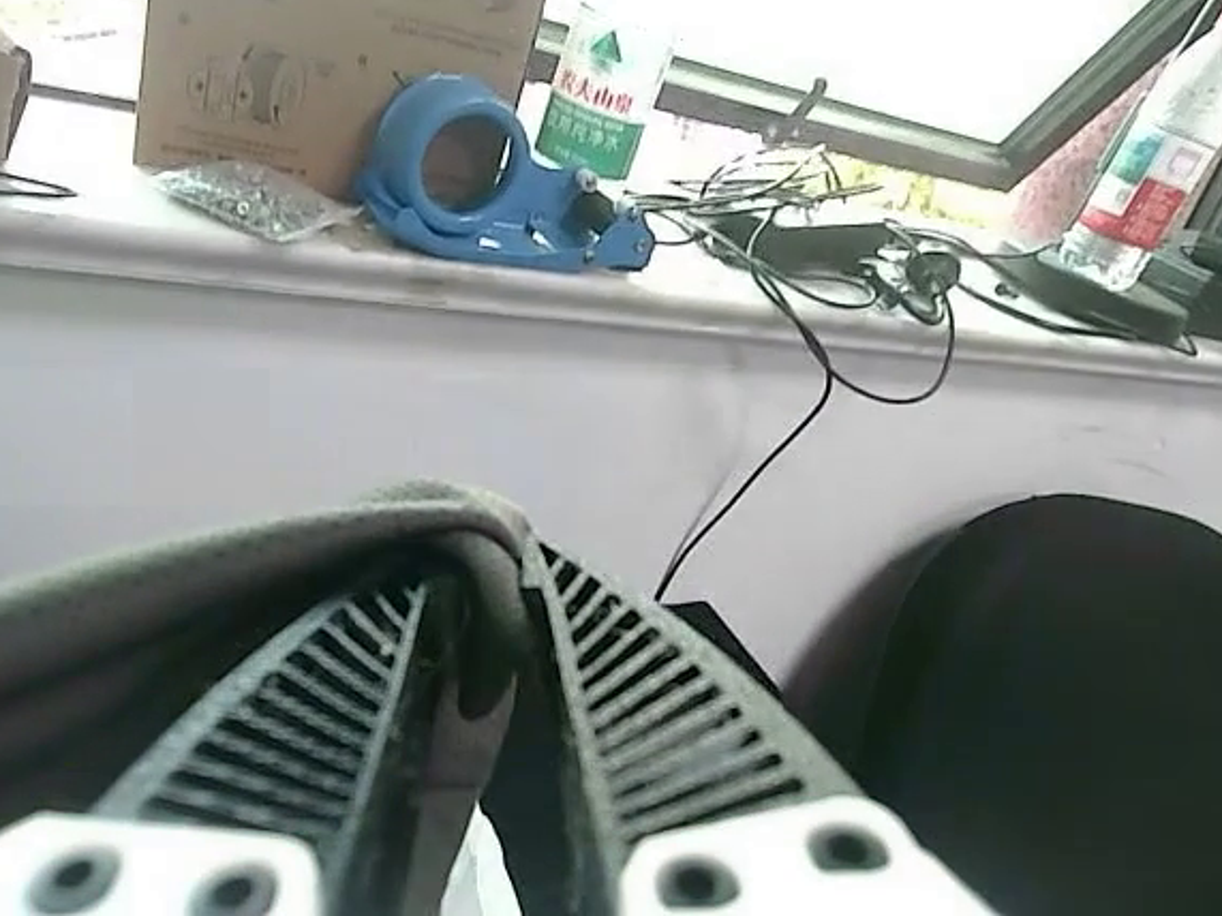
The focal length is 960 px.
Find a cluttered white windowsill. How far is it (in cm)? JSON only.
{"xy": [112, 232], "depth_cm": 40.4}
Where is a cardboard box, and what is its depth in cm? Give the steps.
Pixel: (298, 1)
Endpoints: (146, 42), (531, 42)
Span in the image = 531 - 146 = 385 px
True span ≈ 17.4 cm
Depth = focal length · true span / span in the image = 960 · 17.4 / 385 = 43.4 cm
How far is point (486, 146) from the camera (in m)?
0.485
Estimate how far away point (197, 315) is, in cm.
45.2
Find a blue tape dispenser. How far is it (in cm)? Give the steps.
Pixel: (546, 219)
Endpoints: (383, 114), (572, 271)
Span in the image = √((572 - 383)² + (271 - 114)²) = 246 px
True span ≈ 12.4 cm
Depth = focal length · true span / span in the image = 960 · 12.4 / 246 = 48.4 cm
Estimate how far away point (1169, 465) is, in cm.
83.7
